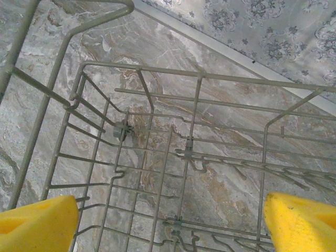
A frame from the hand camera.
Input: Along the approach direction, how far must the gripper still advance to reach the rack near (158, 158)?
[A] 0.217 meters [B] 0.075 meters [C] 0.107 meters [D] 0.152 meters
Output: [A] 0.217 meters
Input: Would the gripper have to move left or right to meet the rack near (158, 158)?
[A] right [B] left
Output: [B] left
